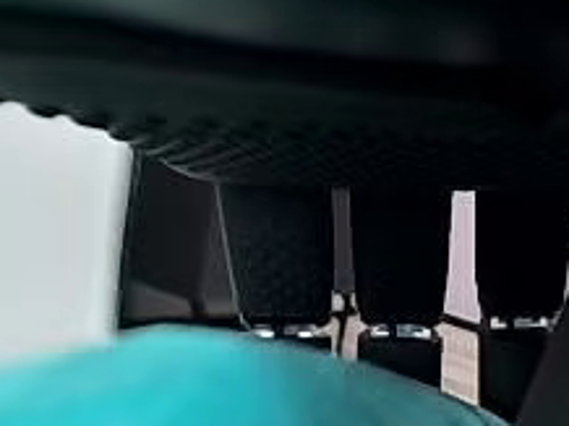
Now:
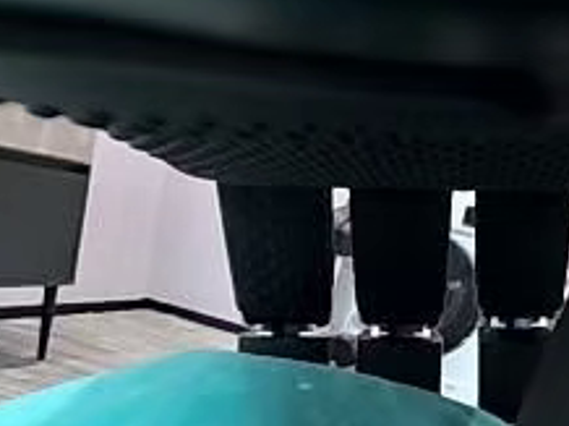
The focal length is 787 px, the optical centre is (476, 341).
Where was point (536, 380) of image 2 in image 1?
on the gripper
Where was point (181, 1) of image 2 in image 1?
on the gripper
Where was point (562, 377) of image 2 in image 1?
on the gripper
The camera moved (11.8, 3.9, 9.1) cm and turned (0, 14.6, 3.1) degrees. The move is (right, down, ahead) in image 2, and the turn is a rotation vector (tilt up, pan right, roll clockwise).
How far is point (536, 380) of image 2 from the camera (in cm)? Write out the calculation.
In image 1: it moves with the camera, so can't triangulate
Depth: about 6.8 cm
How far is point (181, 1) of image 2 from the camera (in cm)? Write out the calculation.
In image 1: it moves with the camera, so can't triangulate
Depth: about 5.0 cm
